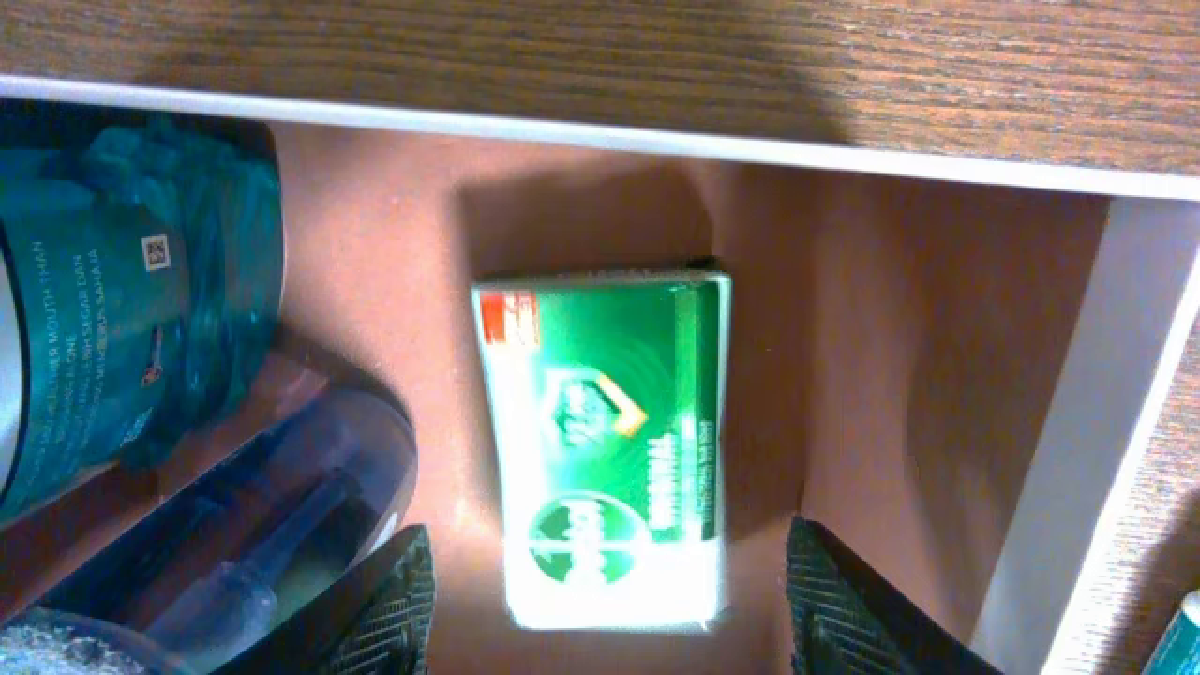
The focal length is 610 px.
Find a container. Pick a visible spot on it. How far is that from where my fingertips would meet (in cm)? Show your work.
Where the fingertips would meet: at (593, 559), depth ≈ 9.5 cm
Container: at (139, 214), depth ≈ 11.5 cm
Forward = object depth − fingertip depth = 11.5 − 9.5 = 2.0 cm
Right of the fingertips ≈ -8.6 cm
Down from the fingertips ≈ -5.8 cm
Distance = √(forward² + right² + down²) = √(2.0² + (-8.6)² + (-5.8)²) = 10.6 cm
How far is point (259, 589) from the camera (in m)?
0.109
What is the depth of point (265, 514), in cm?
12.1
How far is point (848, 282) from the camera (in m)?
0.149
